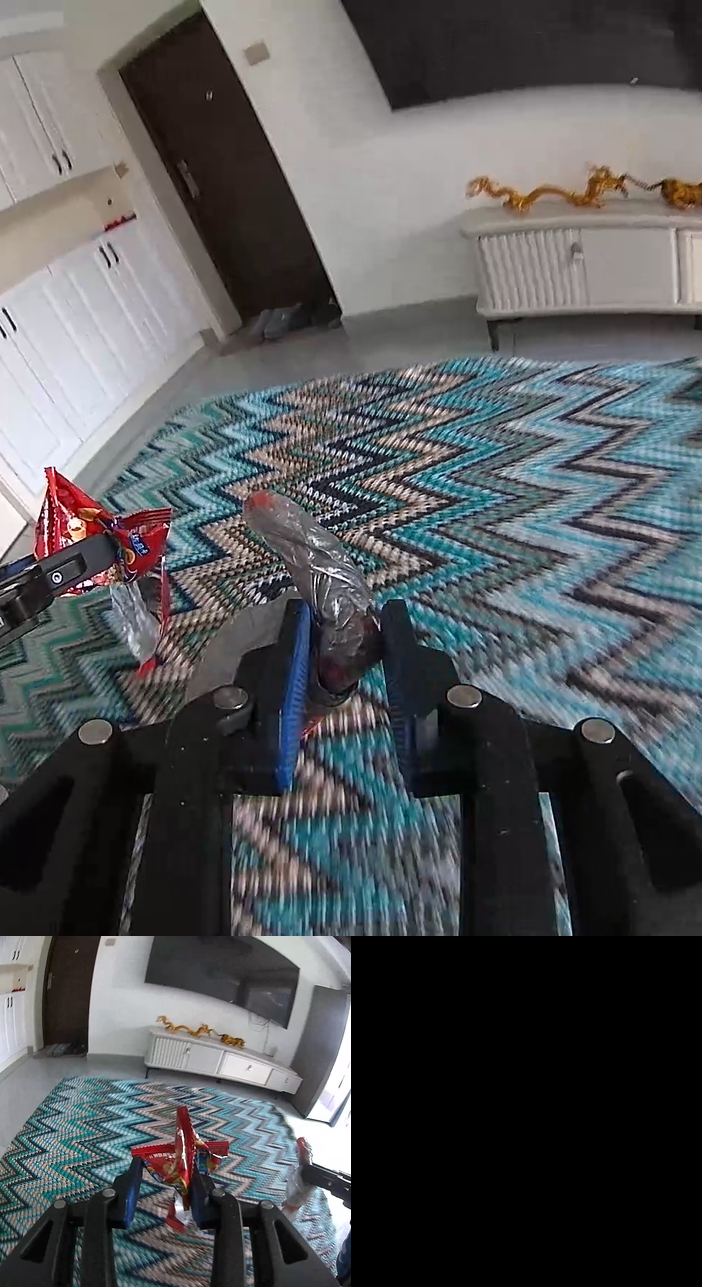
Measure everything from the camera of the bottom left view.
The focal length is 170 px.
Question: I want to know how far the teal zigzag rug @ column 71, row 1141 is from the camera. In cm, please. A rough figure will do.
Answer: 20 cm

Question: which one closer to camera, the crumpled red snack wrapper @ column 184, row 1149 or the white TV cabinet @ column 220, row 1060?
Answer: the crumpled red snack wrapper

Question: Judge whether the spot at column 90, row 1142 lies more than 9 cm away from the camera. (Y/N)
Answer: Y

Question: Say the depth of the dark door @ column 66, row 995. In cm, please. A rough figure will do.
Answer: 139 cm

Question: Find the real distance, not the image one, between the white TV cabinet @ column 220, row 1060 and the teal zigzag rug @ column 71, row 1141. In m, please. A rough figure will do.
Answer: 1.37 m

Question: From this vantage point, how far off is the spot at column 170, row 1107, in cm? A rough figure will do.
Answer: 31 cm

